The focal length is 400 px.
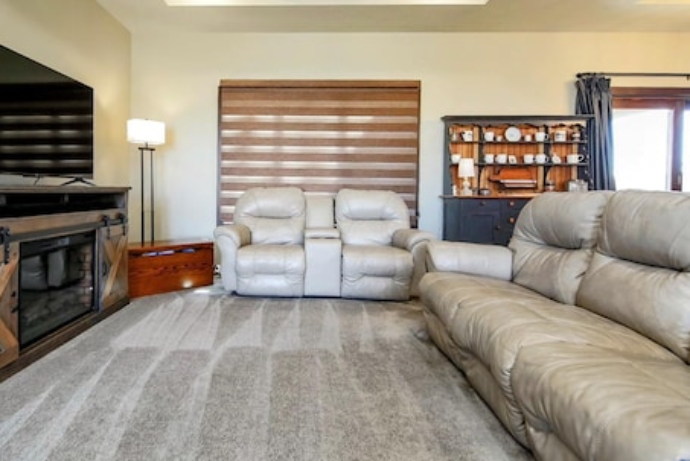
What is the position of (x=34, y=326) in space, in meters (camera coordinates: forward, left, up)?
(2.05, 1.72, -0.53)

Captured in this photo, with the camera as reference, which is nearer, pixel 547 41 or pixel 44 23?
pixel 44 23

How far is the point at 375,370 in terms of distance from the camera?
2203 millimetres

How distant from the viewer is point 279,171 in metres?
4.52

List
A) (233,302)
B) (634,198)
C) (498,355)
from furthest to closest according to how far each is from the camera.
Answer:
(233,302)
(634,198)
(498,355)

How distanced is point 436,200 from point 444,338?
2.68m

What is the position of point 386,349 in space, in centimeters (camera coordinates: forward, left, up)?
(251, -22, -69)

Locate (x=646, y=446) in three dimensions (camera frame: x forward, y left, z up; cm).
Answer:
(102, -64, -46)

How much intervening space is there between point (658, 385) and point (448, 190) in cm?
349

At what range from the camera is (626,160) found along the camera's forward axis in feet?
16.5

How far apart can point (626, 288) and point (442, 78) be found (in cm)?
348

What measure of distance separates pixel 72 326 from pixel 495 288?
8.21ft

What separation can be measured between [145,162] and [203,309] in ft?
7.21

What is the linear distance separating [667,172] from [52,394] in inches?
239

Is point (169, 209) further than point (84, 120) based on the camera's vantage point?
Yes

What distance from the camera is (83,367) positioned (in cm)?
200

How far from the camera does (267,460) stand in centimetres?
143

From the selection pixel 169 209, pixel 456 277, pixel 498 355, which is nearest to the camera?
pixel 498 355

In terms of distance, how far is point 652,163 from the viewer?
503cm

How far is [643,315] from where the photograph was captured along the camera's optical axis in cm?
173

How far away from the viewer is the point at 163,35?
423 cm

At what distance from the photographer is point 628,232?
193 cm

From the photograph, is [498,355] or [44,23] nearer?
[498,355]
